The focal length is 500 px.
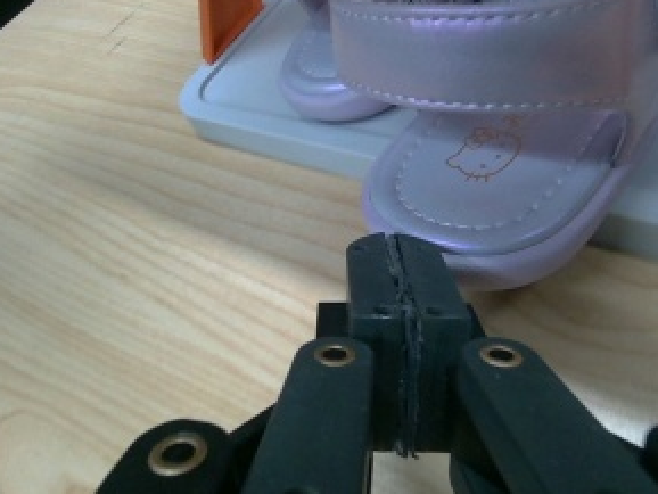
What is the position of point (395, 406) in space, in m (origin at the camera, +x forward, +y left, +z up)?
(0.079, -0.011, -0.026)

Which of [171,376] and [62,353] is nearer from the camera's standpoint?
[171,376]

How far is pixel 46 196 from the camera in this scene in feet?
0.74

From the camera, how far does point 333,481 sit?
49 mm

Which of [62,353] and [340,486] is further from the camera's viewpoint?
[62,353]

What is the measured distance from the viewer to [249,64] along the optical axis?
208 mm

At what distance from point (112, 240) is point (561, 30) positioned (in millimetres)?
170

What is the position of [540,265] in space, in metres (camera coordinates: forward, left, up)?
(0.104, -0.045, -0.004)

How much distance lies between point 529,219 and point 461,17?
0.05 meters

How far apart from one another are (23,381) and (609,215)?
0.18 metres

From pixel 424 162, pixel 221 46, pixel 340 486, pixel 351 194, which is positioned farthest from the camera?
pixel 221 46

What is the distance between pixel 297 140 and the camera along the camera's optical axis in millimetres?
166

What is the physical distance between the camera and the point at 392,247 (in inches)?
3.79

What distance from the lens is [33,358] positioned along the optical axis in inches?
6.68

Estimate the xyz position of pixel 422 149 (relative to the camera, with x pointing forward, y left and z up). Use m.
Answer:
(0.117, -0.022, 0.023)

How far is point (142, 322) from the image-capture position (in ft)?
0.53

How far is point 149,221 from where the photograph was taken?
0.19 meters

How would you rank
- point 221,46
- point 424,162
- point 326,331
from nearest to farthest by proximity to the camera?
1. point 326,331
2. point 424,162
3. point 221,46

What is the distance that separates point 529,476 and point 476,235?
49mm

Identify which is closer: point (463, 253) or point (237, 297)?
point (463, 253)

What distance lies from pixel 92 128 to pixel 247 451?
22.8 centimetres

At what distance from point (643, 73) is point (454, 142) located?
43mm

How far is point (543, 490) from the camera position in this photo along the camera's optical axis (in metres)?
0.05
